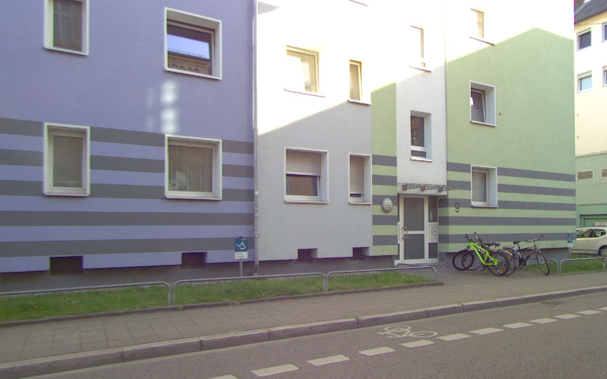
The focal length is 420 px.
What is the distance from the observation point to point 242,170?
10.3 metres

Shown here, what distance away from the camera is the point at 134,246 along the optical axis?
906cm

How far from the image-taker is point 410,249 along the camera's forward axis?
516 inches

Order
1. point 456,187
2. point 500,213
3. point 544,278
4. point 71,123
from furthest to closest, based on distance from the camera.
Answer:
1. point 500,213
2. point 456,187
3. point 544,278
4. point 71,123

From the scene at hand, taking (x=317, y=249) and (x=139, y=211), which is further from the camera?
(x=317, y=249)

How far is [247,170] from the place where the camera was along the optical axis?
1036cm

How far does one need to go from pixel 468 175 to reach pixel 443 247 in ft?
8.34

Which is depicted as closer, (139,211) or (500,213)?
(139,211)

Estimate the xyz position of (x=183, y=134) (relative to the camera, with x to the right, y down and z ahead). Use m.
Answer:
(-2.69, -1.18, 9.70)

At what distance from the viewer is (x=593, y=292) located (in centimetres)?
922

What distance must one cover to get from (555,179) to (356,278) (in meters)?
10.9

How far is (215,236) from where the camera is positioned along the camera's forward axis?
9.86 metres

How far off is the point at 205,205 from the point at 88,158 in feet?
8.28

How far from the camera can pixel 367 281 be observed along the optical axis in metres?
9.70

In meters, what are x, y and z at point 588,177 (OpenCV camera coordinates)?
(19.95, -0.83, 28.77)

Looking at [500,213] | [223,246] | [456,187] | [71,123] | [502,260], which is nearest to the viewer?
[71,123]

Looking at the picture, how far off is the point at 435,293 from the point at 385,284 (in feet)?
3.78

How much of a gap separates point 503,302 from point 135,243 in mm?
7815

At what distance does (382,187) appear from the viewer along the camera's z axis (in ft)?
40.1

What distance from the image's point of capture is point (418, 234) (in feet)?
43.9

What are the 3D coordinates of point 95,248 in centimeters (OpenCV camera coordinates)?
(-424, 116, 870)

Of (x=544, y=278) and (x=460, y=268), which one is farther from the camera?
(x=460, y=268)

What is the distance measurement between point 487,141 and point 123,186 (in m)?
11.6
